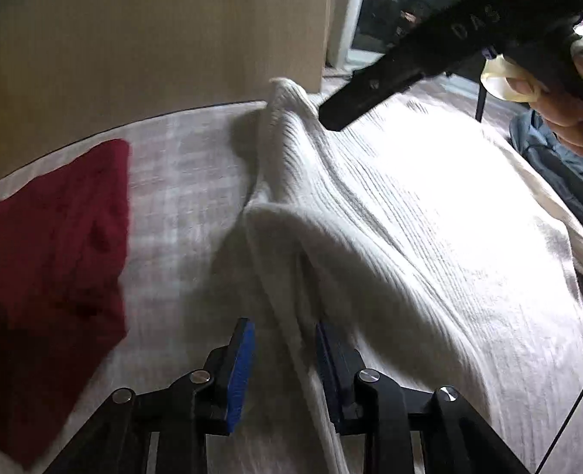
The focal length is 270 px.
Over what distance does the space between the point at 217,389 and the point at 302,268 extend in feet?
0.269

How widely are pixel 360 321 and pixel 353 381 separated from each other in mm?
54

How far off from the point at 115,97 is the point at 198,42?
0.108 metres

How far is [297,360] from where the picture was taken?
124 millimetres

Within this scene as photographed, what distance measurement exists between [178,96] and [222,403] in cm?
28.9

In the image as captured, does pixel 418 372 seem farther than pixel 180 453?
Yes

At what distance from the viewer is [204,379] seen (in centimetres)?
7.5

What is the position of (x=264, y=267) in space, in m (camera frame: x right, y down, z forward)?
(-0.015, 0.017, 0.149)

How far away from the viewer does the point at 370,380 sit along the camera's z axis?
7.5 cm

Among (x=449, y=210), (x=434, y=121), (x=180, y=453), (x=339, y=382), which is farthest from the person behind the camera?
(x=434, y=121)

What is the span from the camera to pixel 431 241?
18.0 cm

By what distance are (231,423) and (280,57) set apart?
30.8 centimetres

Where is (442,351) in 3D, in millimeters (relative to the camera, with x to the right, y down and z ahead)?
(82, 60, 115)

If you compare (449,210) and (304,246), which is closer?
(304,246)

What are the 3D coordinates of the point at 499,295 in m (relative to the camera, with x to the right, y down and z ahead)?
(0.171, 0.044, 0.164)

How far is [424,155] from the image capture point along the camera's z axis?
233 mm

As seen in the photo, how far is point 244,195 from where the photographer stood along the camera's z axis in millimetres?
187

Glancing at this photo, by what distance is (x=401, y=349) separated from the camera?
0.124 meters

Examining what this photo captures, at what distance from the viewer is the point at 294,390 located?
4.58 inches

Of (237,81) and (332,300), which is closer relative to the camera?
(332,300)

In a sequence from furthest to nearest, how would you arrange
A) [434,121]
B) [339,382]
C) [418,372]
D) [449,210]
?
[434,121] → [449,210] → [418,372] → [339,382]

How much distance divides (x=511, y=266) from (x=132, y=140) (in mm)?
389

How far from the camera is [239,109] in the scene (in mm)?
257
